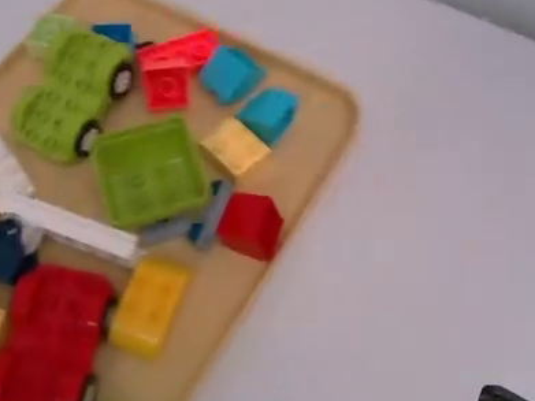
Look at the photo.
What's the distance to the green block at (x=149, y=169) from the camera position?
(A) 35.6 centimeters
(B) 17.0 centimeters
A
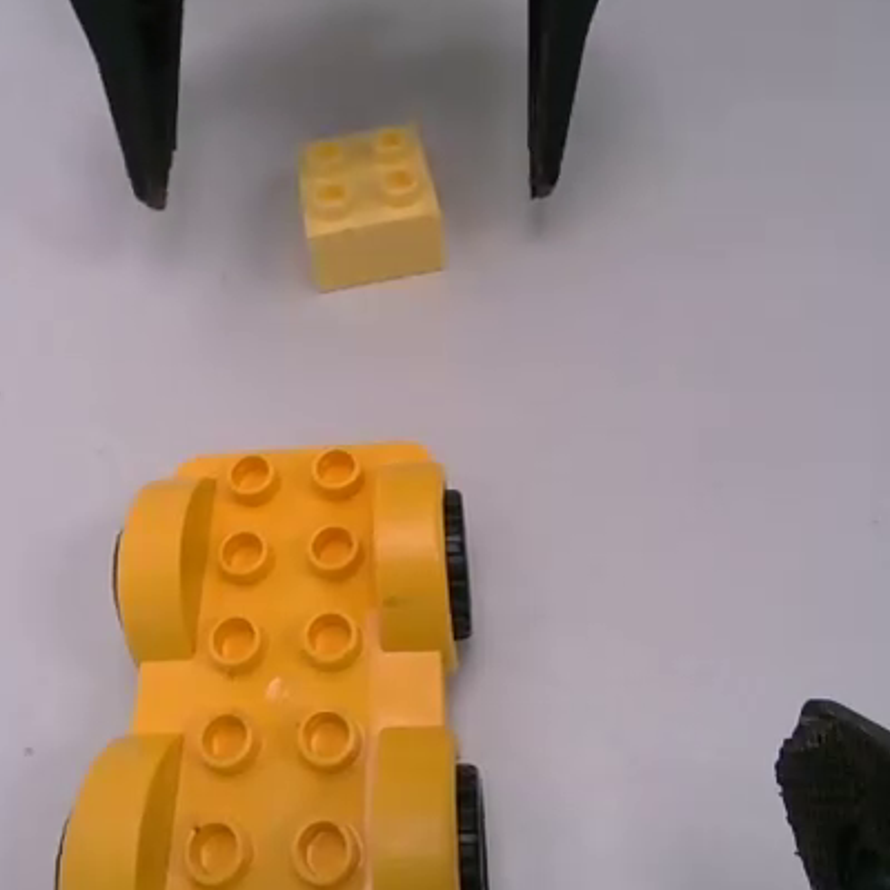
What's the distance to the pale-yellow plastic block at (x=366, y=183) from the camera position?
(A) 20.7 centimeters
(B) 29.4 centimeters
A
